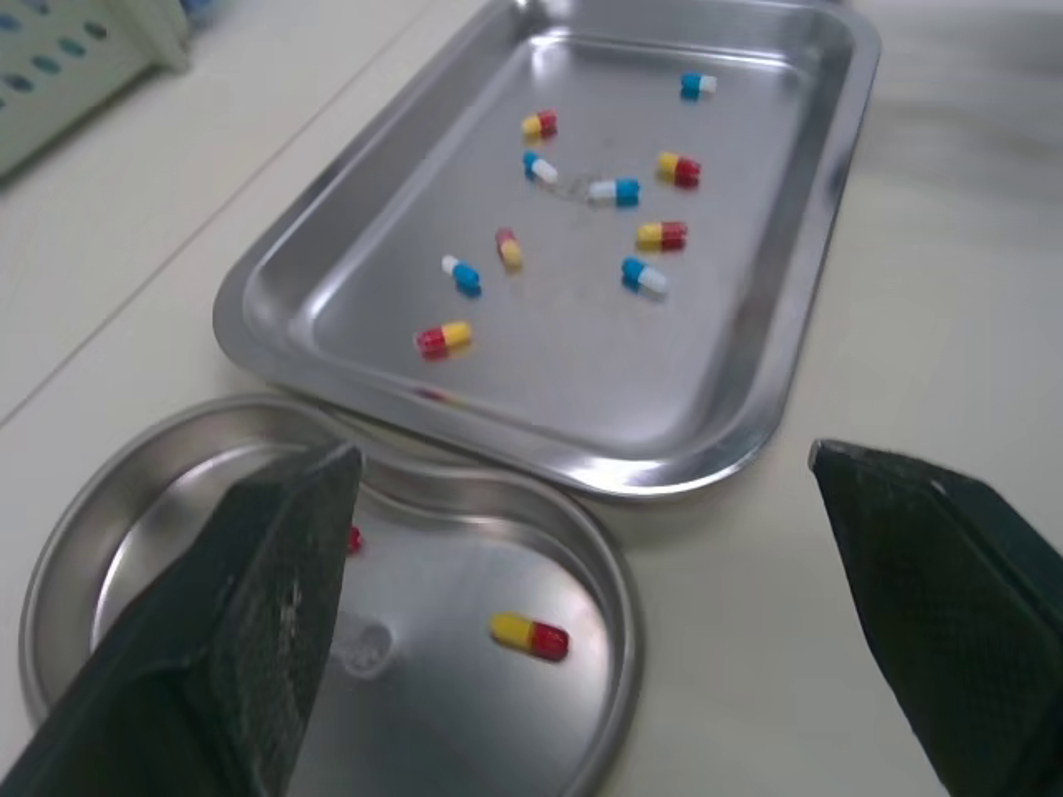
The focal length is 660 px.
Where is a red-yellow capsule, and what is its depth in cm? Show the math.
Location: (529, 635)
Endpoints: (491, 624), (568, 649)
Size in the image = √((568 - 491)² + (649 - 624)²) = 81 px
Physical size ≈ 2.2 cm
Distance from the camera = focal length · physical size / size in the image = 660 · 2.2 / 81 = 17.9 cm
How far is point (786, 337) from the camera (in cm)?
20.8
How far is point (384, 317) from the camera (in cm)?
26.0
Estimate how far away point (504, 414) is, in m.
0.23
